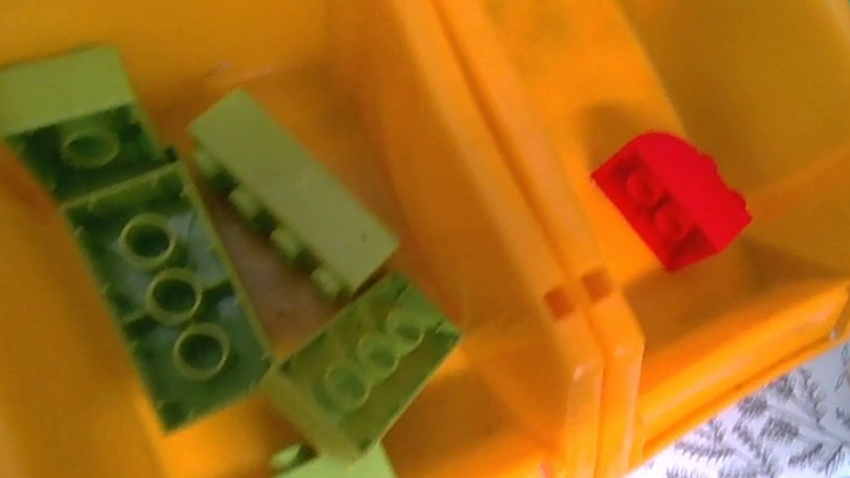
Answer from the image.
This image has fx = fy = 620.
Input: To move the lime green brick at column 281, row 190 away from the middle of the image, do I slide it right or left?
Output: Left
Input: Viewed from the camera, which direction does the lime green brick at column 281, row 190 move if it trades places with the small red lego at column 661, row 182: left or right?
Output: Right
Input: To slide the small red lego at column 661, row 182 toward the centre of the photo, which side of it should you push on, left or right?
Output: Right
